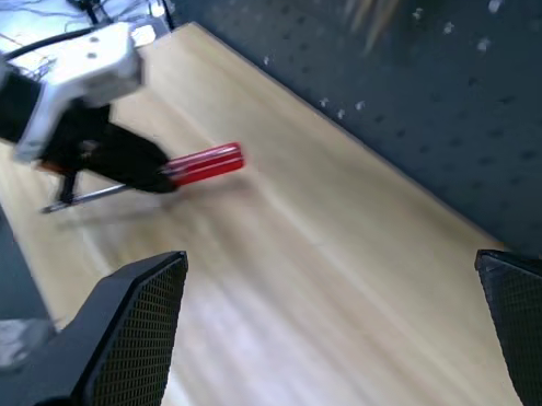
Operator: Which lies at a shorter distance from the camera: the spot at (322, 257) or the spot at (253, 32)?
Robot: the spot at (322, 257)
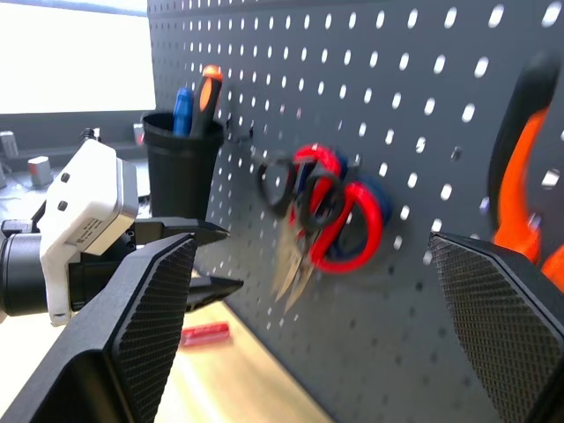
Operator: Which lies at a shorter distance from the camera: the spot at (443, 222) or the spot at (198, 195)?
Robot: the spot at (443, 222)
